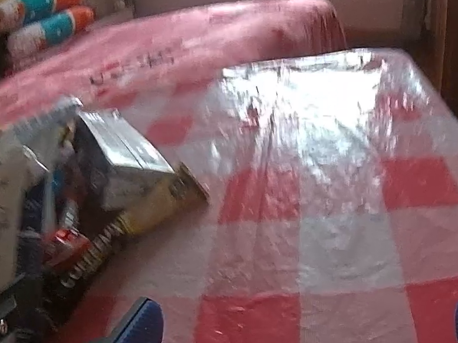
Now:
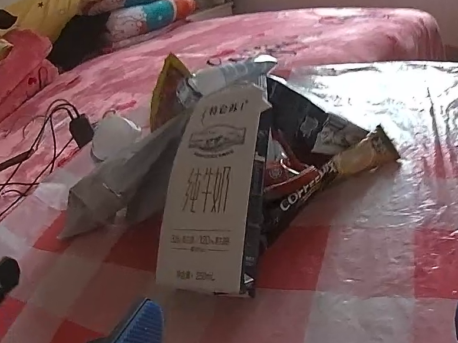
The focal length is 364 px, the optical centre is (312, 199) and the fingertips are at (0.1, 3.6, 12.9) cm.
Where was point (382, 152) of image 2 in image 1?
[183, 197]
